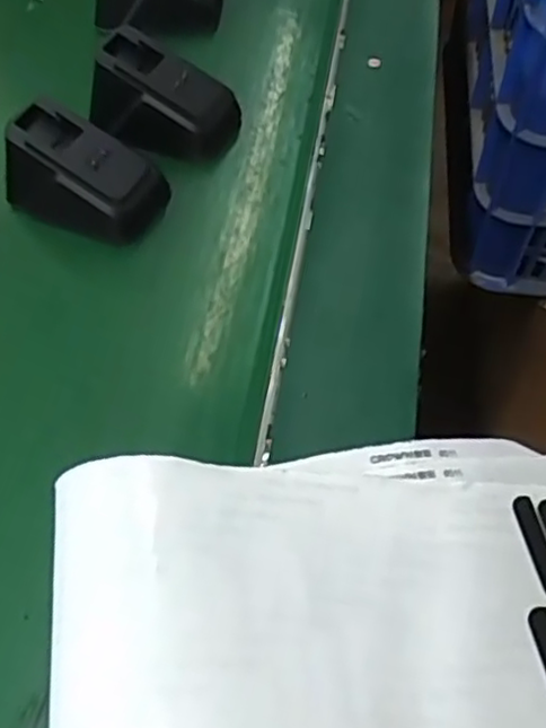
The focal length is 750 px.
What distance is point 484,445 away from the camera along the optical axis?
275 millimetres

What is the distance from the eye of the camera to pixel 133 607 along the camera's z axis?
0.208 m

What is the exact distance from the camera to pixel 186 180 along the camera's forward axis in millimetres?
357

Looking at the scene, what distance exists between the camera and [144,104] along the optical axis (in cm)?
34.1

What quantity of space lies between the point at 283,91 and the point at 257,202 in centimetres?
7.8

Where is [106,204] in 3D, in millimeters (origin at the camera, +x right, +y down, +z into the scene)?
(-71, -68, 317)

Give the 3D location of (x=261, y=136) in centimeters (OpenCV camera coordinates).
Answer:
(-0.6, -11.2, 36.3)

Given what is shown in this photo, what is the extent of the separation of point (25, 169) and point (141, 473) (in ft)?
0.525

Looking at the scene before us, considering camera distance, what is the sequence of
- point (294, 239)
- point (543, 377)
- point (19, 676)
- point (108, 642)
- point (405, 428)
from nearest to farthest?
point (108, 642)
point (19, 676)
point (405, 428)
point (294, 239)
point (543, 377)

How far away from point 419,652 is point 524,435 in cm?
71.9

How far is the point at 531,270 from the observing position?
68.1cm

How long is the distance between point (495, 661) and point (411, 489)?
57 mm

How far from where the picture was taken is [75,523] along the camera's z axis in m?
0.227

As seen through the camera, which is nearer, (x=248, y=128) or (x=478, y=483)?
(x=478, y=483)

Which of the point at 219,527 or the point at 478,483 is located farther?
the point at 478,483

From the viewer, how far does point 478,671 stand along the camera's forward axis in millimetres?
216

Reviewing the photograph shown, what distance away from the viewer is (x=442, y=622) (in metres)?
0.224

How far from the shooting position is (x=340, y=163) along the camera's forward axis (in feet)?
1.137

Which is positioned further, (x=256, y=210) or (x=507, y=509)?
(x=256, y=210)

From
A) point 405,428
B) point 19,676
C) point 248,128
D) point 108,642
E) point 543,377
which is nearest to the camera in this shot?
point 108,642

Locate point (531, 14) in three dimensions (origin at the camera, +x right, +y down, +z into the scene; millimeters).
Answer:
(175, -236, 485)

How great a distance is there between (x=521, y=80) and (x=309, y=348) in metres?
0.348

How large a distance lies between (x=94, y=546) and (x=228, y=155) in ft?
0.679
